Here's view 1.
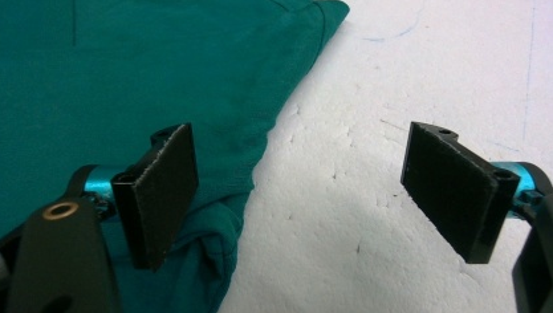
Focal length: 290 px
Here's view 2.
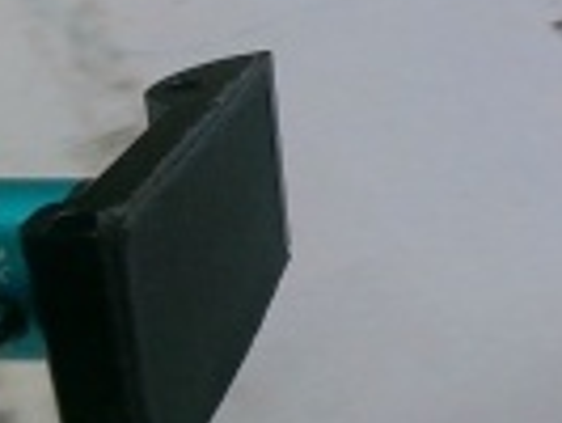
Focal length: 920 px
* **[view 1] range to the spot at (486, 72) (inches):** 7
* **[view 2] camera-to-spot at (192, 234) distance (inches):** 3
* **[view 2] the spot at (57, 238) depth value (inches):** 3
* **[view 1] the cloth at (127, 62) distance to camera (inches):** 7
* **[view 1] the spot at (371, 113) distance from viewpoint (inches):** 6
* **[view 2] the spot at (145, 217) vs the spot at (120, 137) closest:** spot at (145, 217)
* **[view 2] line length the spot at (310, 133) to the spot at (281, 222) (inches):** 4
